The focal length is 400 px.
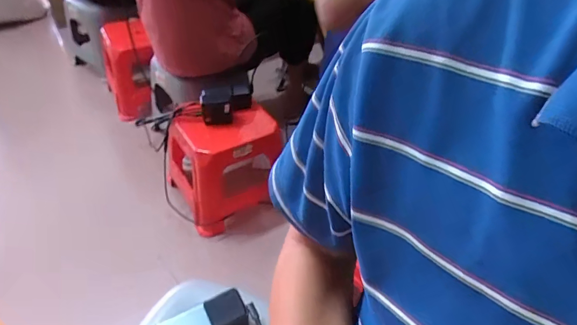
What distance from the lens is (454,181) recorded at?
0.618 feet

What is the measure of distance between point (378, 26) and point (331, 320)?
0.246m

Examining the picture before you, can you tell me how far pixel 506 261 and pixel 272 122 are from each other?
94.4 centimetres

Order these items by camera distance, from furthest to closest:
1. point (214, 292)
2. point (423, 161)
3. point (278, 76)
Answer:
point (278, 76), point (214, 292), point (423, 161)

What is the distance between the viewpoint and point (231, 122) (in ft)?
3.482

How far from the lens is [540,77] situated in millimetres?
161

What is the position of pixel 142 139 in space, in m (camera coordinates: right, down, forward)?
(-0.590, -0.092, 1.597)

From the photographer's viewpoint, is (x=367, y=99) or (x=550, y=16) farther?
(x=367, y=99)

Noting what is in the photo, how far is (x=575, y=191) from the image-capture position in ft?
0.510

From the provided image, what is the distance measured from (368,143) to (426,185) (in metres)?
0.038

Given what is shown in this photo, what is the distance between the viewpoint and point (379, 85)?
0.686 feet

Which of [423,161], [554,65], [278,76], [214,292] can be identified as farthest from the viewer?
[278,76]

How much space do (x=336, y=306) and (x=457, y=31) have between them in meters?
0.254

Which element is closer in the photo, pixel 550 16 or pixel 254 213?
pixel 550 16

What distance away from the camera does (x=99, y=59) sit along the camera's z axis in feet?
5.269

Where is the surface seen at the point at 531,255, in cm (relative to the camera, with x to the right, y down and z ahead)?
(10.3, 3.9, 16.8)

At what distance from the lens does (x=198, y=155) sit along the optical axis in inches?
38.63

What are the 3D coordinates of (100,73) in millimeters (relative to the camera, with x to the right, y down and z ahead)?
(-791, -374, 1661)

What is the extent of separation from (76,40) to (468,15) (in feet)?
5.735

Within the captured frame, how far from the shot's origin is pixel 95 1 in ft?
4.618

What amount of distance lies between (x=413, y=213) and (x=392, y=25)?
0.325 feet

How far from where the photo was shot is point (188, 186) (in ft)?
3.767
